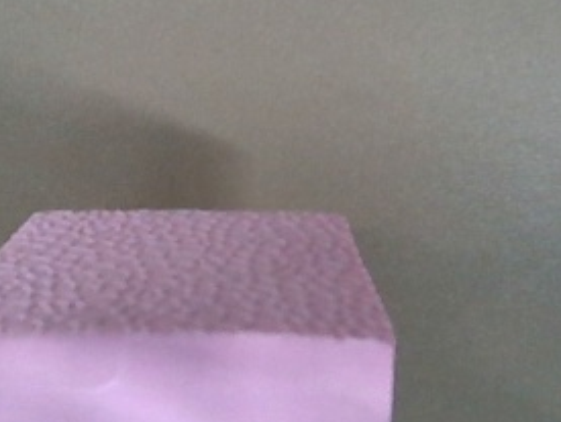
- camera depth of the point at [535, 253]: 0.205 meters
- the point at [551, 88]-the point at [260, 365] closer to camera: the point at [260, 365]
- the point at [251, 341] distance to camera: 0.102 meters
- estimated depth of the point at [139, 225]: 0.147 meters
- the point at [149, 314] depth from viewpoint: 0.108 meters
- lens-to-point at [496, 392] distance: 0.214 meters
